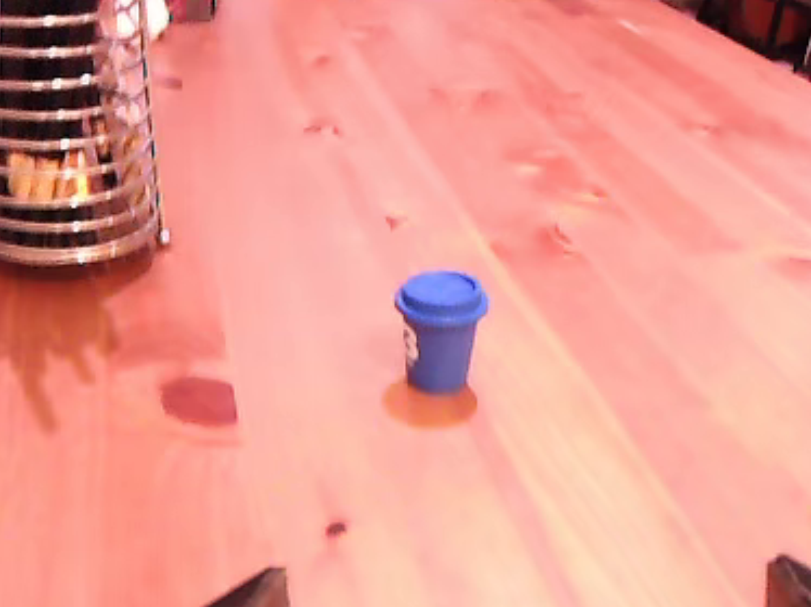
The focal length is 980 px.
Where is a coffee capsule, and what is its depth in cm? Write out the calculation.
Position in the image: (439, 328)
Edge pixels: (442, 269), (442, 395)
Span in the image = 395 - 269 = 126 px
Real span ~ 5.0 cm
Distance = focal length * real span / span in the image = 980 * 5.0 / 126 = 38.9 cm
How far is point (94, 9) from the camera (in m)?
0.41
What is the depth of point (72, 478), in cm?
33.2
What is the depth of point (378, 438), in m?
0.36
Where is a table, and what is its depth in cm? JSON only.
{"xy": [694, 282], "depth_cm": 49.5}
